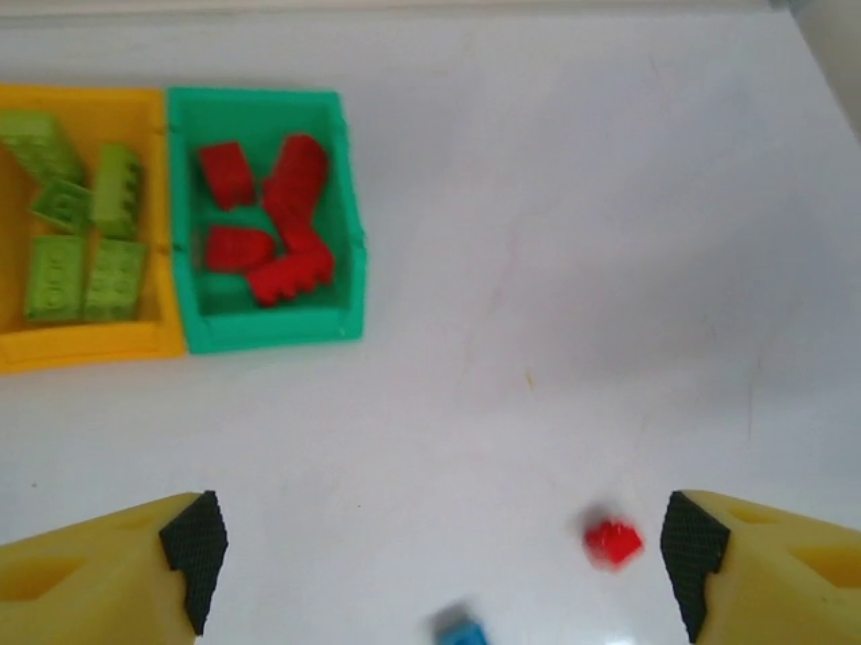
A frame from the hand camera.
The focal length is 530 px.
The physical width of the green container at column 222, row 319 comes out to 11.9 cm.
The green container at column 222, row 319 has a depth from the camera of 35.4 cm.
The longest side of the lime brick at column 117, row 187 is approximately 6.9 cm.
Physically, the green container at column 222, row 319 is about 18.4 cm in length.
